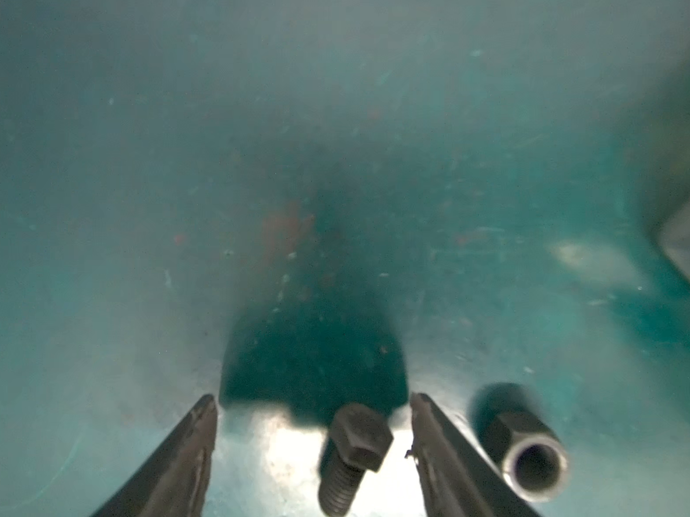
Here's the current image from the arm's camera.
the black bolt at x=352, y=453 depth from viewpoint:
91 millimeters.
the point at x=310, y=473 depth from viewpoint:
106 millimeters.
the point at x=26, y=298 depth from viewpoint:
92 millimeters.
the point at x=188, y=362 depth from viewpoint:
99 millimeters.
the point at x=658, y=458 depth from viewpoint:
116 millimeters.
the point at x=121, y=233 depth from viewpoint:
93 millimeters.
